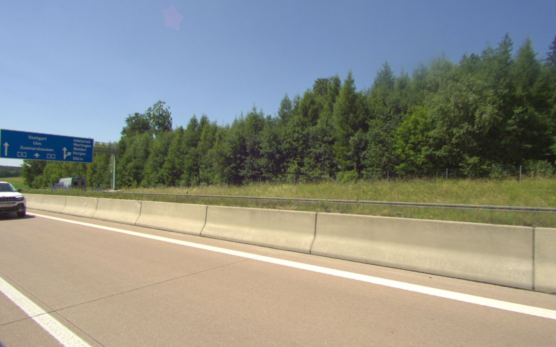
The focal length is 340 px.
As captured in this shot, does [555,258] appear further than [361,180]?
No

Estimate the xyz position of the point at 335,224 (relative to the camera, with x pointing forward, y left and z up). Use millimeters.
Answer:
(6686, -1122, -978)

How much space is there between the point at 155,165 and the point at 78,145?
14.1 m

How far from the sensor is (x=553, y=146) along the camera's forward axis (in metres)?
28.9

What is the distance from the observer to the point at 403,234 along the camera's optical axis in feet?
19.0

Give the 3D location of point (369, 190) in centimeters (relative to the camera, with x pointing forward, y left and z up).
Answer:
(3038, -814, -147)

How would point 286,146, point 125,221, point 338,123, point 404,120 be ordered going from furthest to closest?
point 286,146 → point 338,123 → point 404,120 → point 125,221

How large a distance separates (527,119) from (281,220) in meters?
30.8

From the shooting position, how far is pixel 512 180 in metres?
27.4

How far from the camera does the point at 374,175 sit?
3619 centimetres

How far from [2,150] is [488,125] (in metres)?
59.2

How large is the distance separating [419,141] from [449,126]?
2.67 meters

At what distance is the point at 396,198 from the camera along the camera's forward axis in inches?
1075

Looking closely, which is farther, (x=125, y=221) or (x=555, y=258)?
(x=125, y=221)

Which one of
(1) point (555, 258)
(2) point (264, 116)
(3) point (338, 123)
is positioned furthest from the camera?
(2) point (264, 116)

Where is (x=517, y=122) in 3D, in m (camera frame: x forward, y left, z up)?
(30.26, -20.54, 4.23)

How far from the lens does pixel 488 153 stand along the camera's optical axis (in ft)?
101

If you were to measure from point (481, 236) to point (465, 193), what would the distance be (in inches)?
916

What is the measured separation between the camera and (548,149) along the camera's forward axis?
99.8 ft

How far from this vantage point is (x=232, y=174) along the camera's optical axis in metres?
48.7

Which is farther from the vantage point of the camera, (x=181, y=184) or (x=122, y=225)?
(x=181, y=184)

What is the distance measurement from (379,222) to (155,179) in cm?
6157

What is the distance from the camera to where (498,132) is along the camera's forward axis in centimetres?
3083
